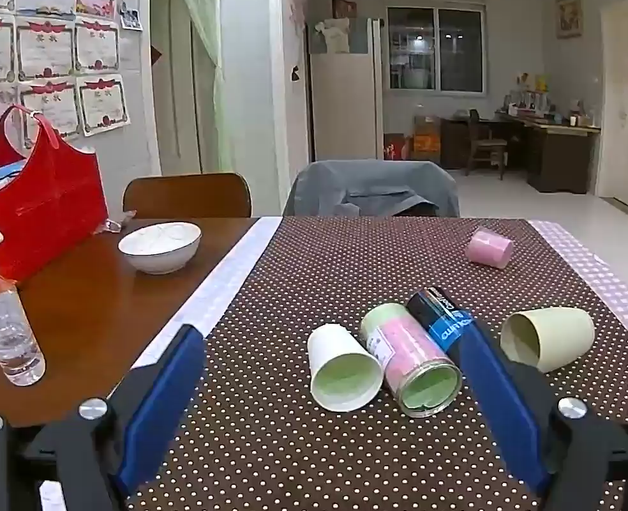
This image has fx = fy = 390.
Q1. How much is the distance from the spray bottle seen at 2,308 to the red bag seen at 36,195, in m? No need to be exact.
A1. 0.45 meters

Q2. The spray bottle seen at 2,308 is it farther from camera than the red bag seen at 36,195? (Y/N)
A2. N

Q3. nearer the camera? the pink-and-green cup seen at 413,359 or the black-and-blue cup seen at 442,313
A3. the pink-and-green cup

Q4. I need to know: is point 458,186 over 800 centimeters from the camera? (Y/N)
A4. N

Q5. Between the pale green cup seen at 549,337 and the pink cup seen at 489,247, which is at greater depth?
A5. the pink cup

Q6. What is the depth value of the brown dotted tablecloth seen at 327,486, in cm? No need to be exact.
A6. 30 centimeters

